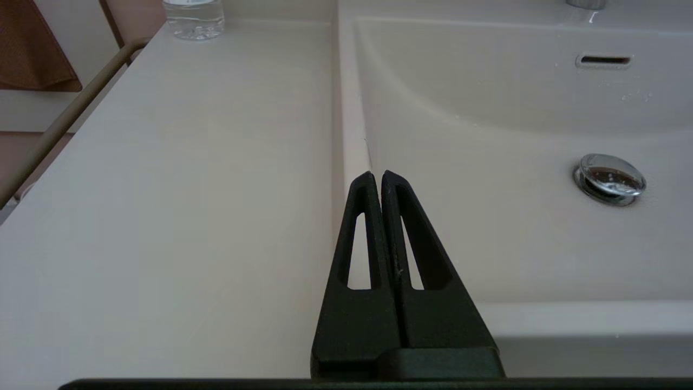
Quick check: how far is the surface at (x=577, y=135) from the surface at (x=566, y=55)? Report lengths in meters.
0.103 m
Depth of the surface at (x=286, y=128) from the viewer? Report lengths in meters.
0.323 m
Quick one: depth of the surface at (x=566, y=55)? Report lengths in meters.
0.391 m
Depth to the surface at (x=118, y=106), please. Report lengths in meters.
0.326 m
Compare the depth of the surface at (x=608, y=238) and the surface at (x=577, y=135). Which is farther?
the surface at (x=577, y=135)
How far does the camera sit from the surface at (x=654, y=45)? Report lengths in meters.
0.387 m
